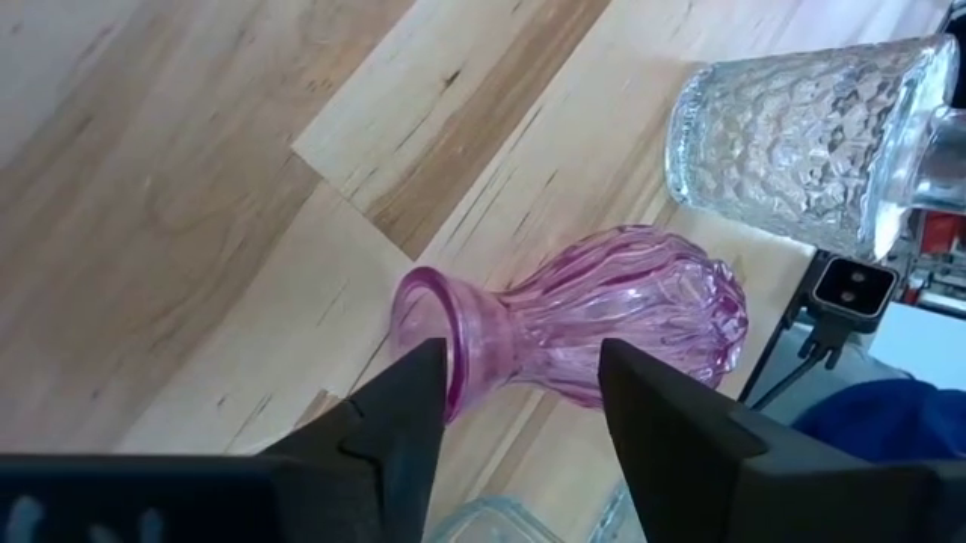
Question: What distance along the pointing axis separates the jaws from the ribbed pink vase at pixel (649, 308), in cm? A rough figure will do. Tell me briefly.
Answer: 3 cm.

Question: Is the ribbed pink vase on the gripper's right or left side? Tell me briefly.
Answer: From what I can see, right.

